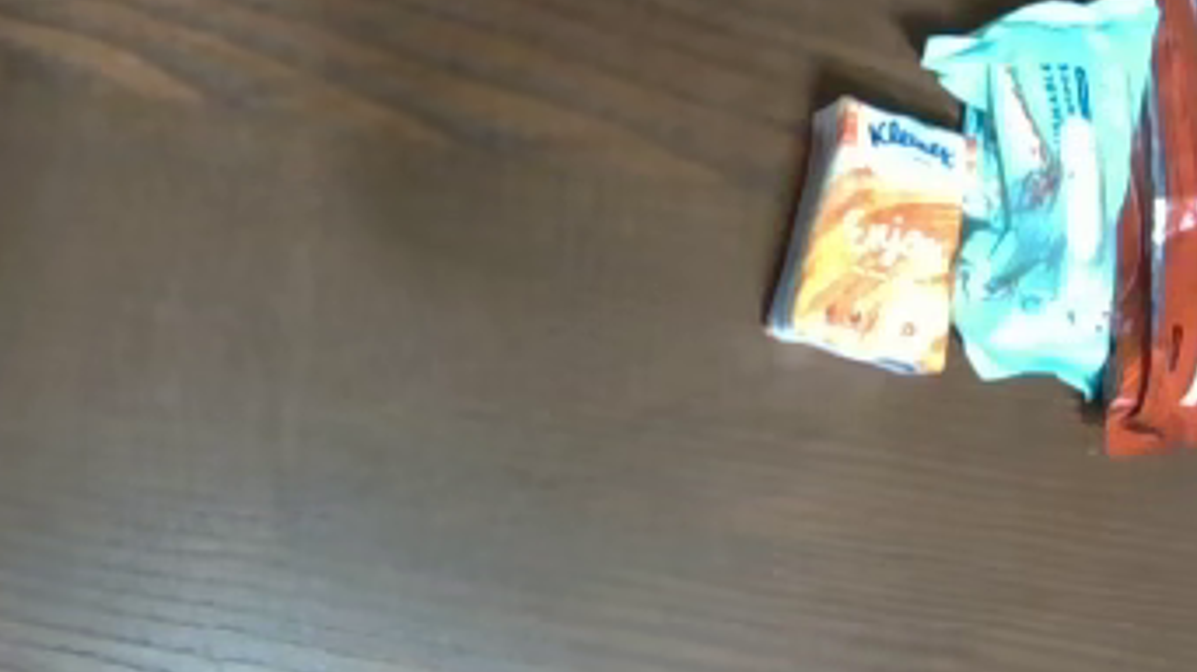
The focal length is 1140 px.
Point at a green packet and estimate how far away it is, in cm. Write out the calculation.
Position in the image: (1044, 75)
Edges: (992, 379), (1045, 5)
Size in pixels = √((1045 - 992)² + (379 - 5)²) = 378 px
True size ≈ 11.5 cm
Depth = focal length · true size / size in pixels = 1140 · 11.5 / 378 = 34.7 cm
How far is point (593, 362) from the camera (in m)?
0.353
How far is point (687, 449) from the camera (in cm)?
35.6
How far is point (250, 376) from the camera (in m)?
0.339
